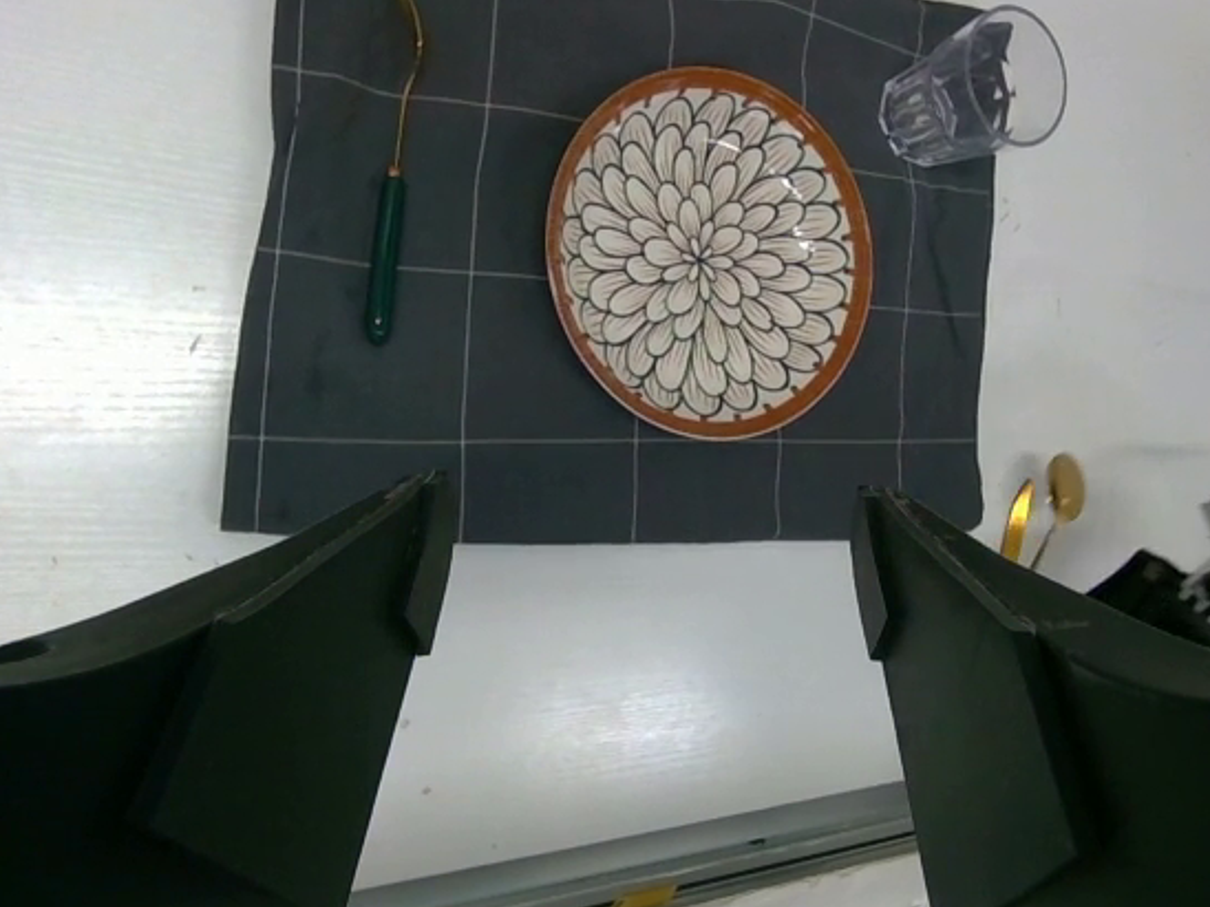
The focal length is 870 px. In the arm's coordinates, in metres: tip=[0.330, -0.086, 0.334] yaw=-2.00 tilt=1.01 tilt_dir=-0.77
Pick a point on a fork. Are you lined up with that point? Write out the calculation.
Fork: at (385, 263)
Where the gripper would land if it went straight down: (375, 458)
Error right in the picture ~ 0.001 m
Error up in the picture ~ 0.096 m
Picture right, in the arm's axes = (cos(yaw), sin(yaw)) = (cos(-2.00), sin(-2.00)) = (-0.416, -0.909)
Picture up, in the arm's axes = (-sin(yaw), cos(yaw)) = (0.909, -0.416)
Move = error right * picture right + error up * picture up = 0.001 * (-0.416, -0.909) + 0.096 * (0.909, -0.416) = (0.087, -0.041) m
New position = tip + move = (0.330, -0.086) + (0.087, -0.041) = (0.417, -0.127) m
Length of the move = sqrt(0.087**2 + (-0.041)**2) = 0.096 m
Lined up (within 0.02 m)? 0.096 >= 0.02, so no
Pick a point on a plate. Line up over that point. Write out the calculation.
Plate: at (709, 250)
Where the gripper would land if it went straight down: (375, 458)
Error right in the picture ~ 0.184 m
Error up in the picture ~ 0.123 m
Picture right, in the arm's axes = (cos(yaw), sin(yaw)) = (cos(-2.00), sin(-2.00)) = (-0.416, -0.909)
Picture up, in the arm's axes = (-sin(yaw), cos(yaw)) = (0.909, -0.416)
Move = error right * picture right + error up * picture up = 0.184 * (-0.416, -0.909) + 0.123 * (0.909, -0.416) = (0.035, -0.218) m
New position = tip + move = (0.330, -0.086) + (0.035, -0.218) = (0.365, -0.304) m
Length of the move = sqrt(0.035**2 + (-0.218)**2) = 0.221 m
Lined up before moving (within 0.02 m)? 0.221 >= 0.02, so no
